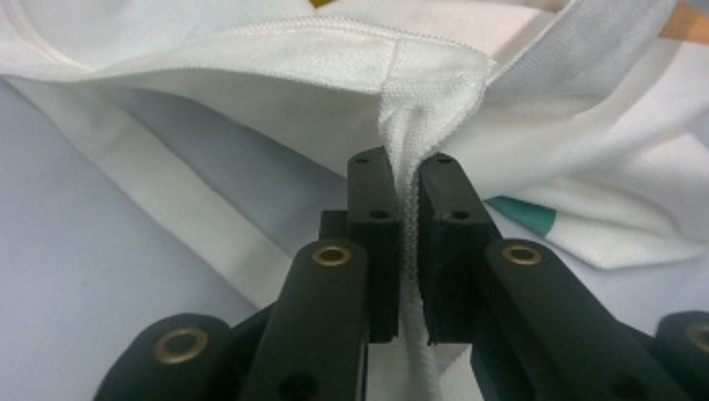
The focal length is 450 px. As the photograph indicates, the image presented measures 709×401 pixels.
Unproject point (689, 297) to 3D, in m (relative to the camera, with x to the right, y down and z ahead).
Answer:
(0.129, 0.037, 0.164)

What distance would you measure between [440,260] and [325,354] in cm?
3.2

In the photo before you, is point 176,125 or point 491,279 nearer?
point 491,279

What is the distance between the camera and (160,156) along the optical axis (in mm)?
174

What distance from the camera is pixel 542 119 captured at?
135 millimetres

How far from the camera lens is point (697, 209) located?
0.151 meters

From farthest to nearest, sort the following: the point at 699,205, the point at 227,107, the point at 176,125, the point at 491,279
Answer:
the point at 176,125 → the point at 699,205 → the point at 227,107 → the point at 491,279

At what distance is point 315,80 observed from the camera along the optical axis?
103 millimetres

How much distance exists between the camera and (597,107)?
13.9 centimetres

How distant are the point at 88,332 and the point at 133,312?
0.048 ft

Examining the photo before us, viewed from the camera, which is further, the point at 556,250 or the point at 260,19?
the point at 556,250

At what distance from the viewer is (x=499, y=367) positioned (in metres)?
0.068

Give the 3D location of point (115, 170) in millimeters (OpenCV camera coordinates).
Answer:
(-90, -11, 171)

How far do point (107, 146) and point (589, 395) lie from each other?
0.596 feet

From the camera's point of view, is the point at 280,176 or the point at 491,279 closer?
the point at 491,279

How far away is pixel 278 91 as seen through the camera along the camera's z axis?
0.115m

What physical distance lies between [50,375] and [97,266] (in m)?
0.036

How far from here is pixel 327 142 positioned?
0.126m

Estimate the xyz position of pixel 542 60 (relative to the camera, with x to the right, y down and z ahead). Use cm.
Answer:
(4.9, -3.7, 11.4)

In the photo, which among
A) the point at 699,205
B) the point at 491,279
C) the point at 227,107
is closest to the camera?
the point at 491,279

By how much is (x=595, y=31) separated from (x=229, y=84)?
3.87 inches

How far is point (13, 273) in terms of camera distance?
0.155 meters

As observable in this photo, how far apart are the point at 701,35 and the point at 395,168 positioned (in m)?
0.142
